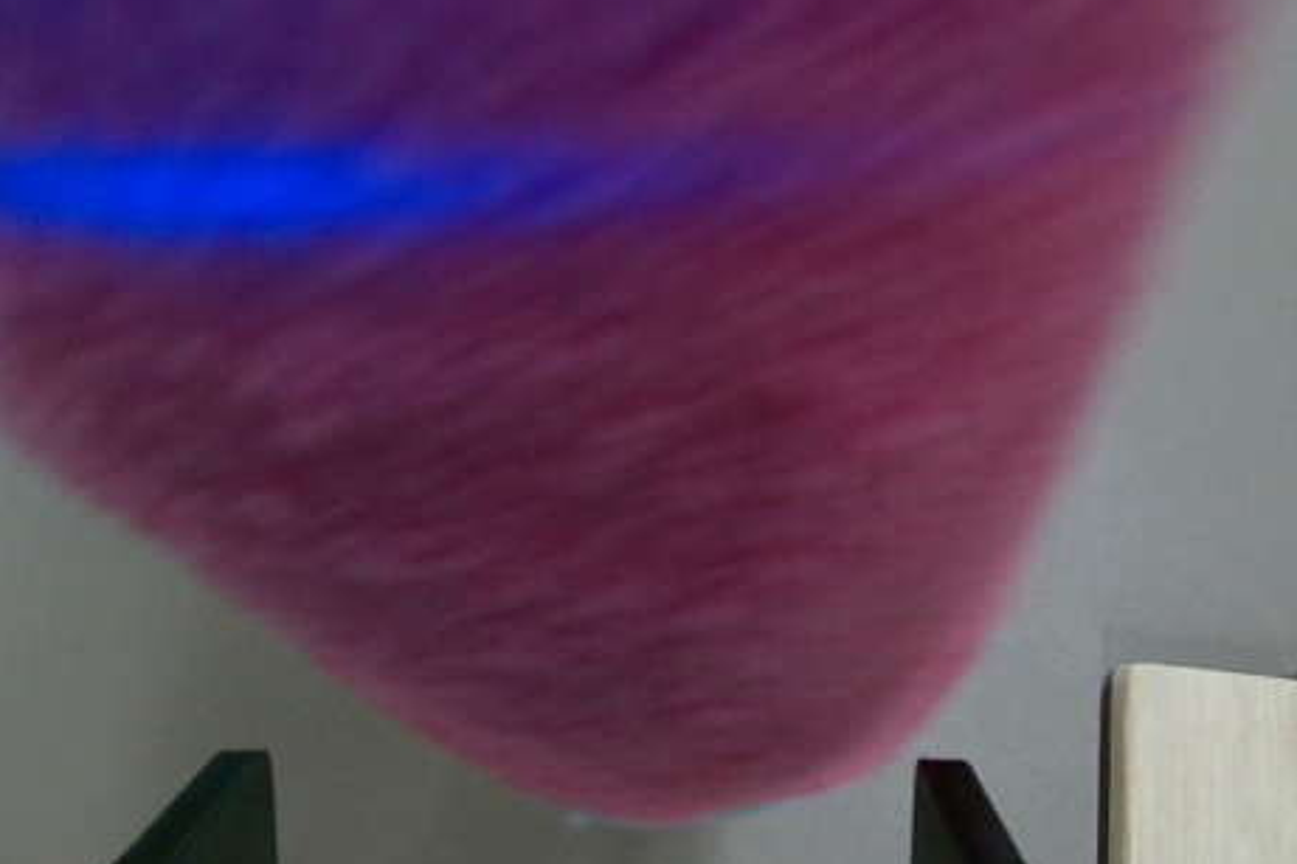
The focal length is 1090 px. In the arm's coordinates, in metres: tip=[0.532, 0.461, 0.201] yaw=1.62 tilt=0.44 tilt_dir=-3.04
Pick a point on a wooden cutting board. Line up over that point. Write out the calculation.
Wooden cutting board: at (1278, 806)
Spot straight below the gripper: (620, 779)
Error right in the image ~ 0.193 m
Error up in the image ~ -0.016 m
Image right, in the arm's axes = (cos(yaw), sin(yaw)) = (cos(1.62), sin(1.62)) = (-0.049, 0.999)
Image up, in the arm's axes = (-sin(yaw), cos(yaw)) = (-0.999, -0.049)
Move = error right * image right + error up * image up = 0.193 * (-0.049, 0.999) + (-0.016) * (-0.999, -0.049) = (0.007, 0.194) m
Goal = tip + move = (0.532, 0.461) + (0.007, 0.194) = (0.539, 0.655) m
Length of the move = sqrt(0.007**2 + 0.194**2) = 0.194 m
Lined up before moving (within 0.02 m)? 0.194 >= 0.02, so no
